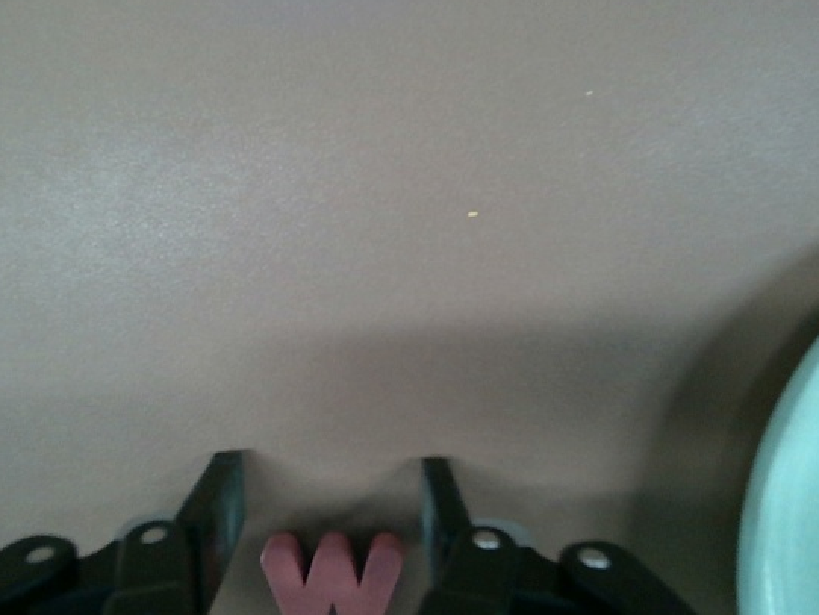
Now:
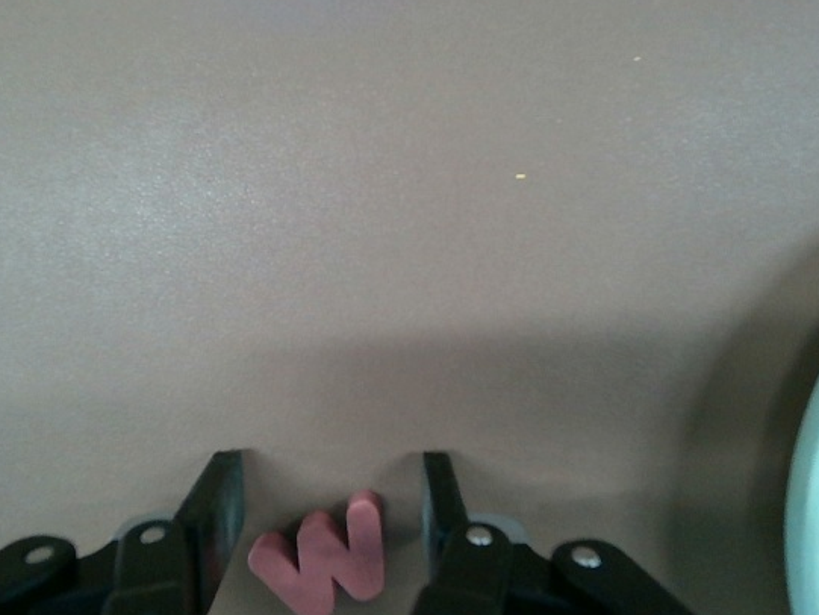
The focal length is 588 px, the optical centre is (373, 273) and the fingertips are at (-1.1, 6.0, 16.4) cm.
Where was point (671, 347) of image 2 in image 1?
[651, 348]
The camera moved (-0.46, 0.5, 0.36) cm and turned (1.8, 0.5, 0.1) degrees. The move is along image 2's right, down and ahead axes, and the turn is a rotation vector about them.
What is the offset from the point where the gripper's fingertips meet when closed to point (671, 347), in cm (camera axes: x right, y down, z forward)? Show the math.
Same point in image 1: (651, 348)
Lens distortion: small
With the camera's turn undone = (651, 348) rotated by (-1.8, -0.5, -0.1) degrees = (646, 366)
Shift in x = 646 - 671 = -25 px
Pixels from centre = 646 - 373 = 273 px
Depth = (focal length × move right - pixels from centre × move ahead) / shift = (588 × (-0.46) - 273 × 0.36) / (-25) = (-270.48 - 98.28) / (-25) = -368.76 / (-25) = 14.8 cm
Right of the camera = (x - centre x) × depth / focal length = (671 - 373) × 14.8 / 588 = 7.5 cm
Down from the camera = (y - centre y) × depth / focal length = (347 - 273) × 14.8 / 588 = 1.9 cm
Offset = (right, down, depth) - fingertips = (7.5, 1.9, 14.8) - (-1.1, 6.0, 16.4) = (8.6, -4.1, -1.6) cm
Between the fingers? no
